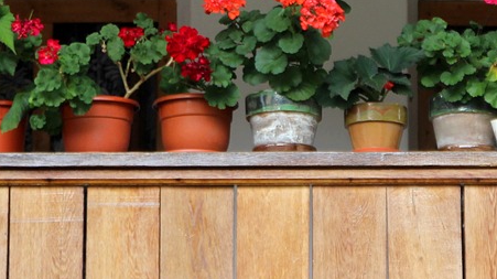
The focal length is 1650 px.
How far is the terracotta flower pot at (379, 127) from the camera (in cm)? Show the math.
Endpoints: (345, 125), (406, 125)
Actual size ≈ 16.2 cm
Apparent size = 406 - 345 = 61 px
Depth = focal length × actual size / apparent size = 1650 × 16.2 / 61 = 438.2 cm
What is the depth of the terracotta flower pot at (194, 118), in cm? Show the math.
Endpoints: (156, 110), (234, 110)
Actual size ≈ 21.0 cm
Apparent size = 234 - 156 = 78 px
Depth = focal length × actual size / apparent size = 1650 × 21.0 / 78 = 444.2 cm
